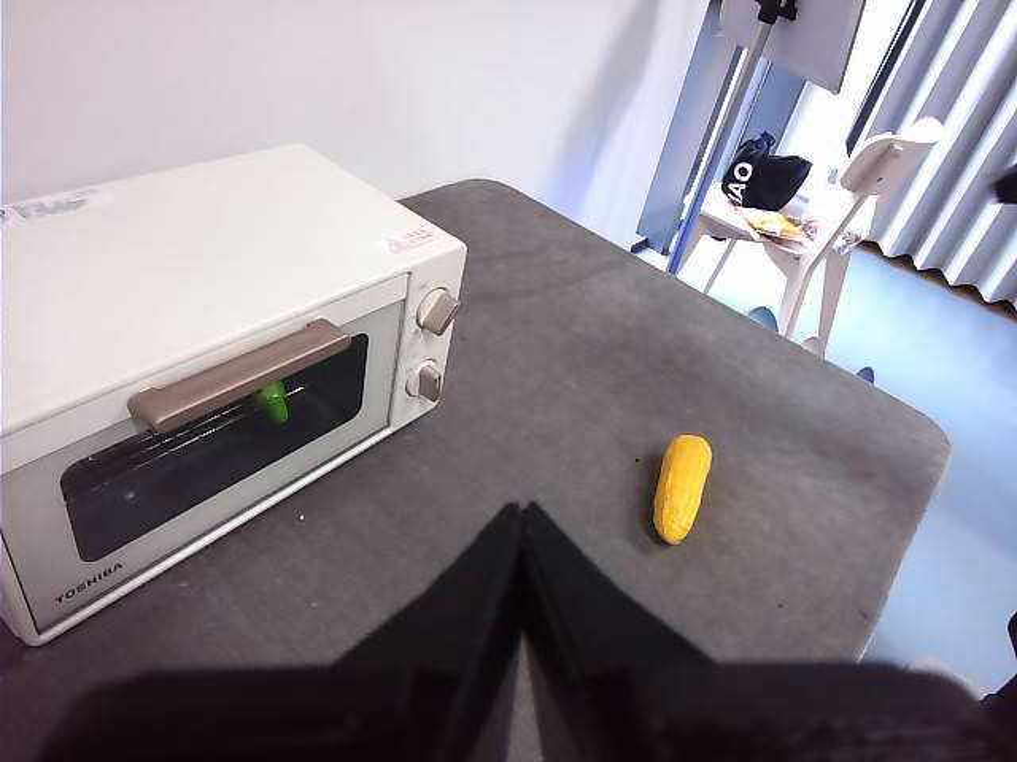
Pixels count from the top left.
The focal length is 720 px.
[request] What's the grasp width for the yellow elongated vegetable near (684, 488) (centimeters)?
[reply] 4.6
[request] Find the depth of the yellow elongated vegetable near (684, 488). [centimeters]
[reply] 65.8
